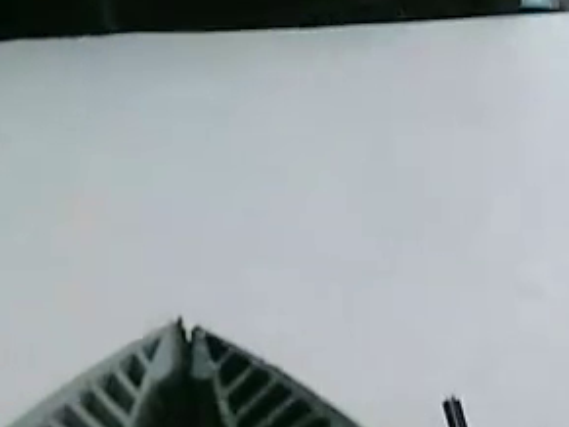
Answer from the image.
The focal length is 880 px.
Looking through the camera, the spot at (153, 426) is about 110mm away.
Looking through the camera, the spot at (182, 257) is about 356mm away.
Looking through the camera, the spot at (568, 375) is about 301mm away.
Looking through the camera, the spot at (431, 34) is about 473mm away.
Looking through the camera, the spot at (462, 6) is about 780mm away.
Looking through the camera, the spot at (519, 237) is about 353mm away.
